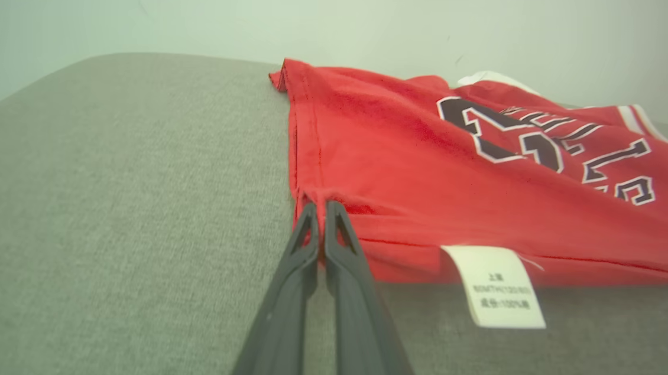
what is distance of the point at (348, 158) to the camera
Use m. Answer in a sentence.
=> The point at (348, 158) sits 0.218 m from the camera.
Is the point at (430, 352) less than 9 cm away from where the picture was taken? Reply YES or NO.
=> NO.
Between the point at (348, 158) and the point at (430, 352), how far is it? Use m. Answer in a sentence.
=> The direct distance between the point at (430, 352) and the point at (348, 158) works out to 0.137 m.
